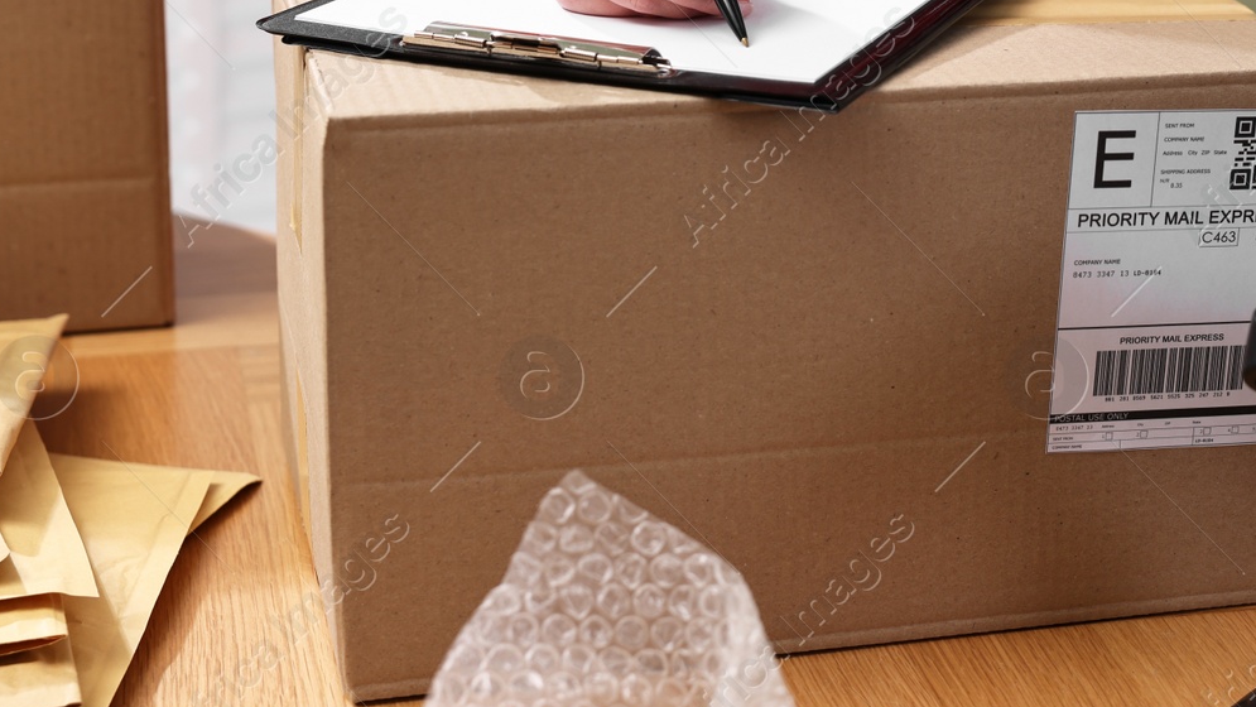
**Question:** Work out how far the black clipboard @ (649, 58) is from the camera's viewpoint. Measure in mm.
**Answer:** 1007

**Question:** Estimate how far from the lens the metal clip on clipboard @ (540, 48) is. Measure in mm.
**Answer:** 1015

